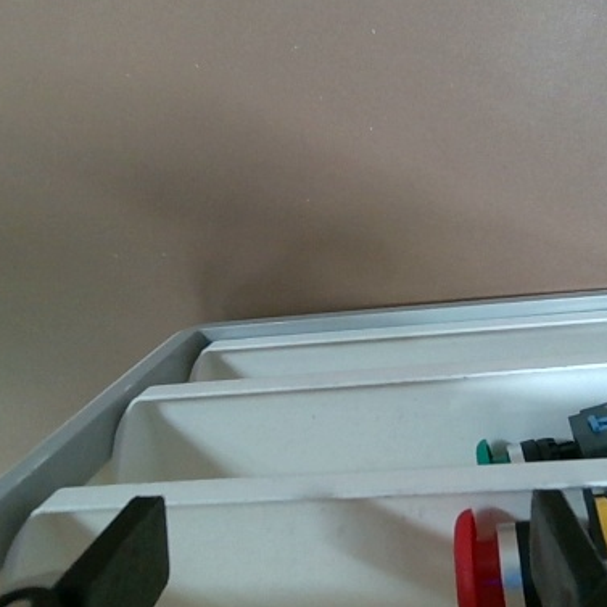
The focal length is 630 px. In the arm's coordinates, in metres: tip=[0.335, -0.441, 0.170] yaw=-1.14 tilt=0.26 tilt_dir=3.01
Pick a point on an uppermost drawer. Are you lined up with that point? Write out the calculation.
Uppermost drawer: pixel (276, 564)
Where the gripper would land: (395, 362)
Gap right in the picture ≈ -0.028 m
Gap up in the picture ≈ -0.033 m
Picture right, in the arm's axes = (cos(yaw), sin(yaw)) = (cos(-1.14), sin(-1.14)) = (0.418, -0.909)
Picture up, in the arm's axes = (-sin(yaw), cos(yaw)) = (0.909, 0.418)
Move = gap right * picture right + gap up * picture up = -0.028 * (0.418, -0.909) + (-0.033) * (0.909, 0.418) = (-0.042, 0.012) m
Goal = tip + move = (0.335, -0.441) + (-0.042, 0.012) = (0.293, -0.429) m
Distance to move = sqrt((-0.042)^2 + 0.012^2) = 0.044 m
Lined up (within 0.02 m)? 0.044 >= 0.02, so no
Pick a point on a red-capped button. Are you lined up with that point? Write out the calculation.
Red-capped button: pixel (480, 573)
Where the gripper would land: (395, 362)
Gap right in the picture ≈ 0.033 m
Gap up in the picture ≈ -0.019 m
Picture right, in the arm's axes = (cos(yaw), sin(yaw)) = (cos(-1.14), sin(-1.14)) = (0.418, -0.909)
Picture up, in the arm's axes = (-sin(yaw), cos(yaw)) = (0.909, 0.418)
Move = gap right * picture right + gap up * picture up = 0.033 * (0.418, -0.909) + (-0.019) * (0.909, 0.418) = (-0.003, -0.038) m
Goal = tip + move = (0.335, -0.441) + (-0.003, -0.038) = (0.332, -0.479) m
Distance to move = sqrt((-0.003)^2 + (-0.038)^2) = 0.038 m
Lined up (within 0.02 m)? 0.038 >= 0.02, so no
